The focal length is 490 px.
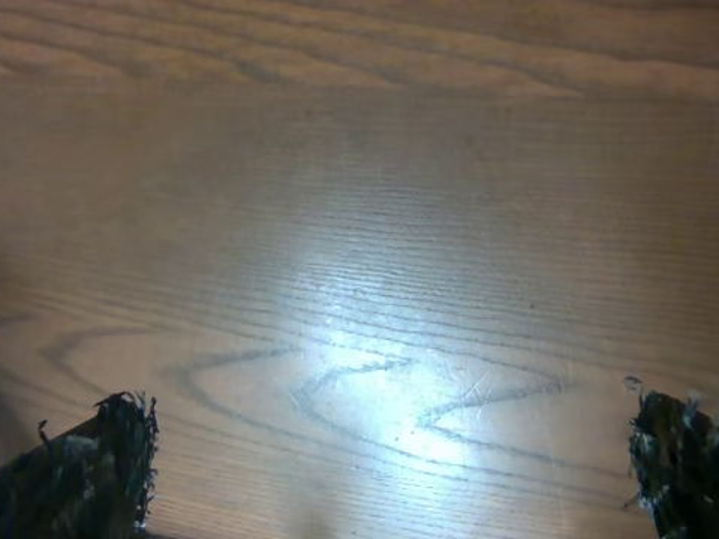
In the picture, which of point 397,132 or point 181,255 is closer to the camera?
point 397,132

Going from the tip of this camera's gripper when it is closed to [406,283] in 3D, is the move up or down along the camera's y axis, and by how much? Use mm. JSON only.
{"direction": "up", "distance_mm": 25}

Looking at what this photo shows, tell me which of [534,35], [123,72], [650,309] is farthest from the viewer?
[123,72]

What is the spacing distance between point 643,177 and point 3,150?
433 millimetres

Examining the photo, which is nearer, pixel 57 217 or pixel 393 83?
pixel 393 83

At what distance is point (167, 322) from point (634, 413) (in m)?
0.34

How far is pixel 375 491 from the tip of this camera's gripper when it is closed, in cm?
31.1

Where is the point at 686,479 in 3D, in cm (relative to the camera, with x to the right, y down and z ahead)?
(5.0, 3.2, 7.2)

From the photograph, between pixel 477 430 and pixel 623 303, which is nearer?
pixel 623 303

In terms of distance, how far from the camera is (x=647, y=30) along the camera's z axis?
256mm

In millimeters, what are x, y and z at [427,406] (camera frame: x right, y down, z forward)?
(49, 98, 345)

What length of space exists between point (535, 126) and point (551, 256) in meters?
0.08

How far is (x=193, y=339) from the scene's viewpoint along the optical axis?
37.0 centimetres

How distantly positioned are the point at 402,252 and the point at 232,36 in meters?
0.17

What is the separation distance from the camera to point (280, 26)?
0.971 feet

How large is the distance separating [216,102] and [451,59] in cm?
15.1

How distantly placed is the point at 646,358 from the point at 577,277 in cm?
7.1

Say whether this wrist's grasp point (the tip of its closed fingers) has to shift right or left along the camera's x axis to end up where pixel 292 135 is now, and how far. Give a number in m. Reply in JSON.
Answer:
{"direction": "left", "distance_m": 0.046}

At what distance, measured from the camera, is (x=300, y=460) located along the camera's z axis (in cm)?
38.1

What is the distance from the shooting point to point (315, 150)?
0.31 metres

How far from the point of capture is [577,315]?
30.5cm

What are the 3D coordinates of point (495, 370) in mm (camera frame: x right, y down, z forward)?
(92, 69, 327)

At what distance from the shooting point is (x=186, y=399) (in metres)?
0.39

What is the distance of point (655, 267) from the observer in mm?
287

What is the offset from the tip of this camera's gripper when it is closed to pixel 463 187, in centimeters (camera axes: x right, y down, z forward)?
(6.1, -8.5, 20.4)

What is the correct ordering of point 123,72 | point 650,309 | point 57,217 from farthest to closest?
point 57,217
point 123,72
point 650,309

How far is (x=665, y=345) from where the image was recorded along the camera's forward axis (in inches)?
11.74
